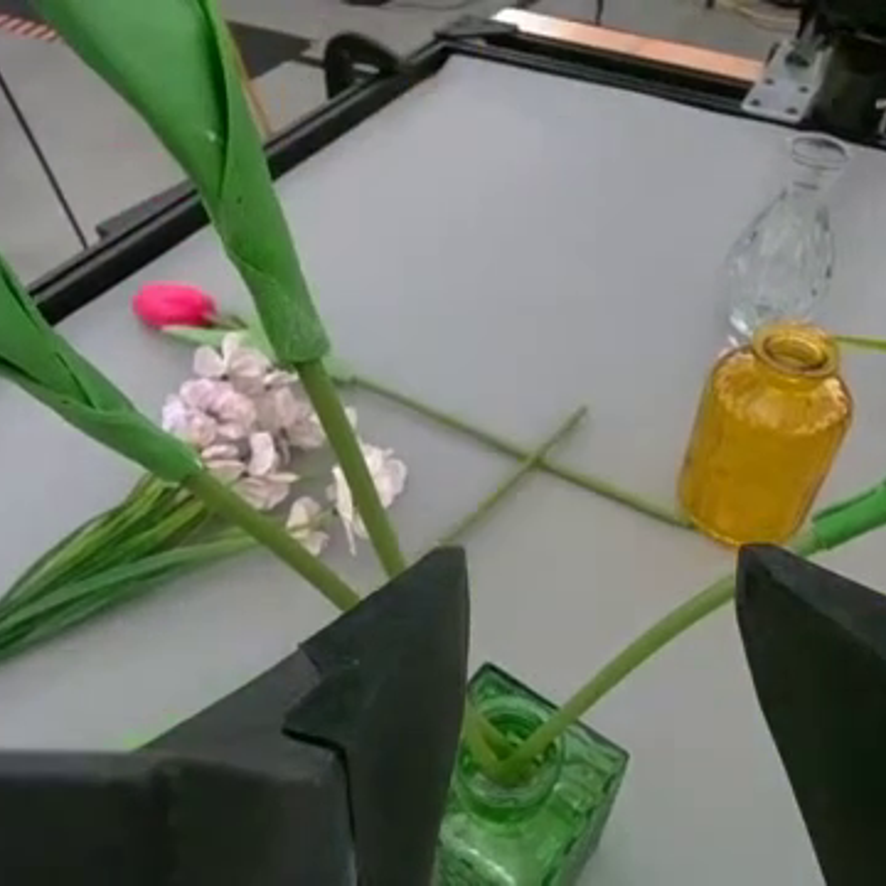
Measured along the approach axis, the fingertips are short of the green vase at 522,786 by 7.0 centimeters.
To point right at the green vase at 522,786, I need to shift 1.0 centimeters to the left and 9.9 centimeters down.
